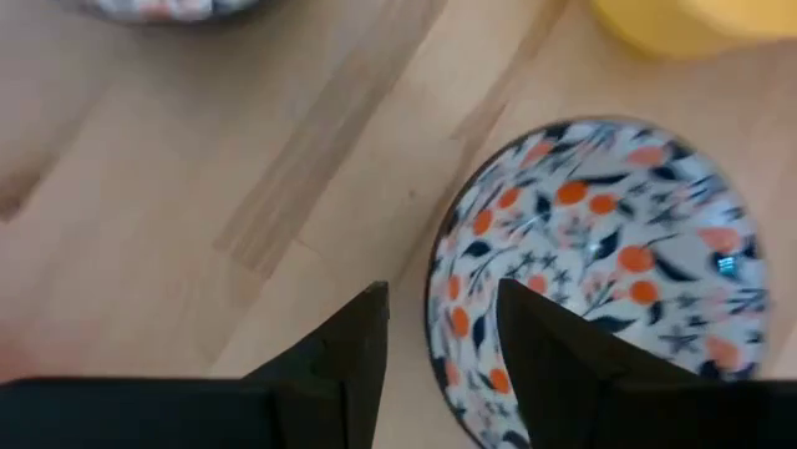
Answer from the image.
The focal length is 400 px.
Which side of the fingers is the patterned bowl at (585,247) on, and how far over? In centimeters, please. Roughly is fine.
Right 7 cm

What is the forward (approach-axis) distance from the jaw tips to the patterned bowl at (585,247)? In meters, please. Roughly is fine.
0.06 m

